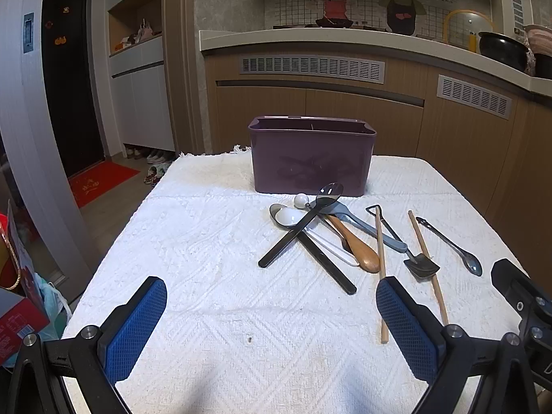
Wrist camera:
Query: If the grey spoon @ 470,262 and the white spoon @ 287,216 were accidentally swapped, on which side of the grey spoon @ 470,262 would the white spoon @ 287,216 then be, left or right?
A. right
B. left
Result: A
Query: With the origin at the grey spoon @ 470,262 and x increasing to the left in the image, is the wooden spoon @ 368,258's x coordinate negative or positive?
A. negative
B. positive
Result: B
